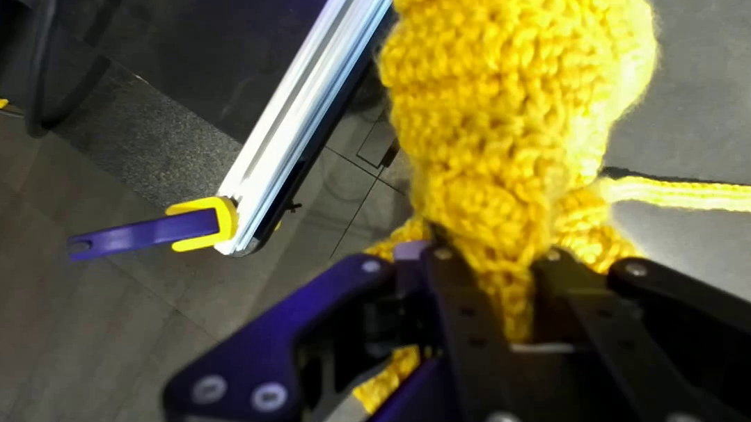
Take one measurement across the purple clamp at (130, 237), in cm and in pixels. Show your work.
True size ≈ 9.3 cm
Edge pixels: (69, 251), (236, 215)
Size in the image = √((236 − 69)² + (251 − 215)²) = 171 px
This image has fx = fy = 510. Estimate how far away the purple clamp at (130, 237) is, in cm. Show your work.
Distance from the camera = focal length × true size ÷ size in the image = 510 × 9.3 ÷ 171 = 27.7 cm
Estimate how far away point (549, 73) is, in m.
0.128
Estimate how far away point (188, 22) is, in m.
0.332
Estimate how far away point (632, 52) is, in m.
0.139
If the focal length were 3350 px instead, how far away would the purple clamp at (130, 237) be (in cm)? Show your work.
Distance from the camera = focal length × true size ÷ size in the image = 3350 × 9.3 ÷ 171 = 182.2 cm
